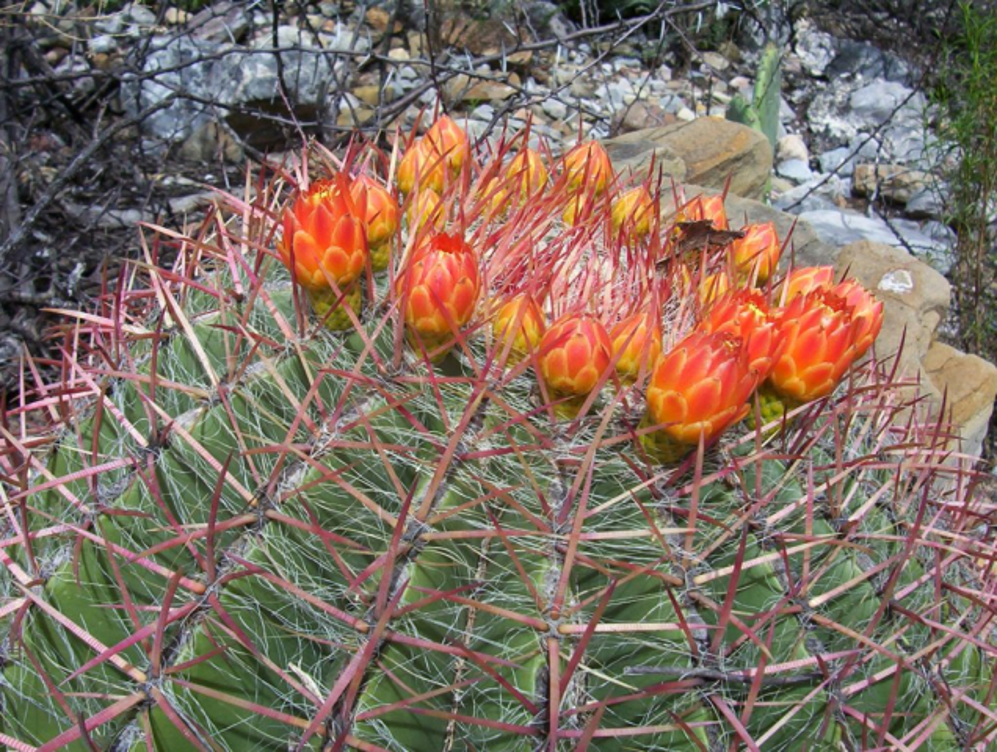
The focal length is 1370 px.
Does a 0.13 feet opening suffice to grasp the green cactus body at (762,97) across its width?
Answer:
no
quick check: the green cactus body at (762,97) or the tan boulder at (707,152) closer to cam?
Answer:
the tan boulder
